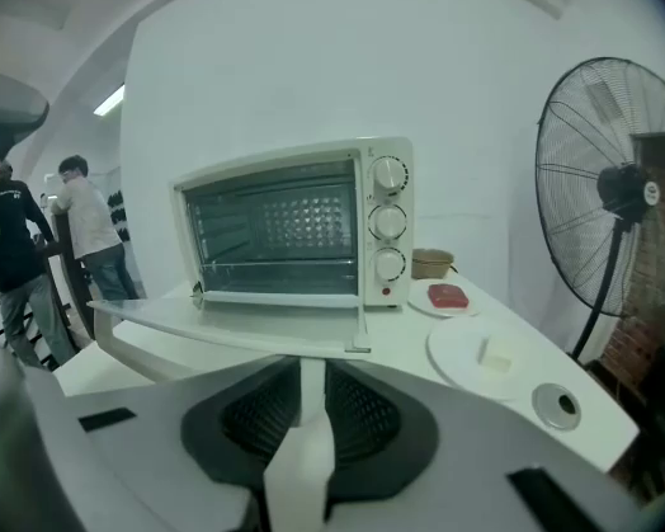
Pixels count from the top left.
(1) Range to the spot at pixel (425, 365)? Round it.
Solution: 20 cm.
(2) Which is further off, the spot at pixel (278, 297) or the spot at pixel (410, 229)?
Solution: The spot at pixel (278, 297).
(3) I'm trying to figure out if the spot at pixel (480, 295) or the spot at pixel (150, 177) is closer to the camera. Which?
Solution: The spot at pixel (480, 295).
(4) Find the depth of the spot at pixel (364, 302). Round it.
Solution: 30 cm.
